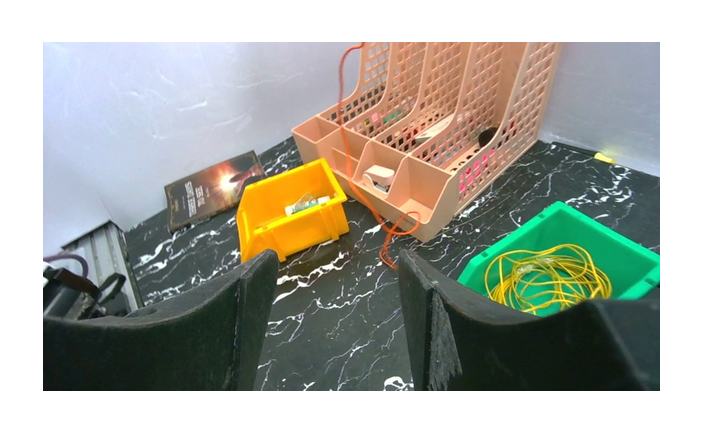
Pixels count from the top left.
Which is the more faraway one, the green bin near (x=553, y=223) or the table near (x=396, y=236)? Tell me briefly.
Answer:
Probably the table.
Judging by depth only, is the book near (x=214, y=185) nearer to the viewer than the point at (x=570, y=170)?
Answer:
nope
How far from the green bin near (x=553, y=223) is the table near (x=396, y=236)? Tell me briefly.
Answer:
Just about 208 mm.
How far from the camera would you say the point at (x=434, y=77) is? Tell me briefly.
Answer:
It's 561 mm away.
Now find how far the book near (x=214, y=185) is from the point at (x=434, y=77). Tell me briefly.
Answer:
My estimate is 484 mm.
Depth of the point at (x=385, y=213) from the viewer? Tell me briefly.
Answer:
Somewhere near 508 mm.
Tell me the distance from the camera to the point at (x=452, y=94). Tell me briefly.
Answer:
Roughly 619 mm.
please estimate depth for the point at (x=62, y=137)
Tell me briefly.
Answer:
Roughly 544 mm from the viewpoint.
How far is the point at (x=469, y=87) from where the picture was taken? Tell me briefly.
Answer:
It's about 504 mm away.
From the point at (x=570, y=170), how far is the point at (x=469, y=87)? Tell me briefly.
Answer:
It's about 216 mm.
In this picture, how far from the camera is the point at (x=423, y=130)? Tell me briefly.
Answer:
It's about 606 mm away.
